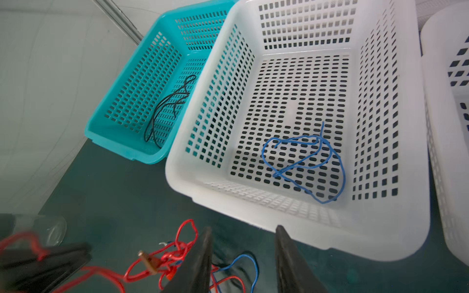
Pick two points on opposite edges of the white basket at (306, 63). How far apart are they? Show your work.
Real size ≈ 26.2 cm
Opposite edges: (179, 130), (425, 130)
Size in the image = 425 − 179 = 246 px
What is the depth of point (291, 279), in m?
0.064
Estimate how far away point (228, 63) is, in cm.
30.3
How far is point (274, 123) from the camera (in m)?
0.300
